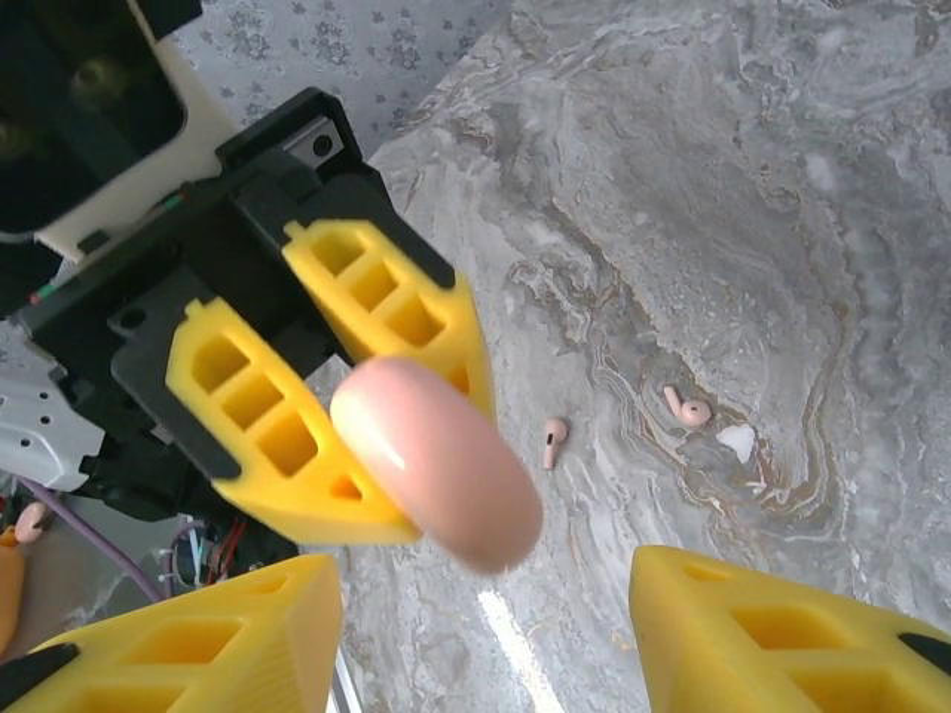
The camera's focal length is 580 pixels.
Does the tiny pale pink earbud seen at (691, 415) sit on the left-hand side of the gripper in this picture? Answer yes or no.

No.

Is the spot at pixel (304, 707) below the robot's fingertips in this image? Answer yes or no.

Yes.

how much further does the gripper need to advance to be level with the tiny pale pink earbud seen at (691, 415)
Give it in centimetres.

21.3 centimeters.

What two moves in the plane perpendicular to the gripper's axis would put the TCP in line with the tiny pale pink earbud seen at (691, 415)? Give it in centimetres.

12.1 centimeters to the right; 9.8 centimeters down.

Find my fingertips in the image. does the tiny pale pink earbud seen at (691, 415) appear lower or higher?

Higher.

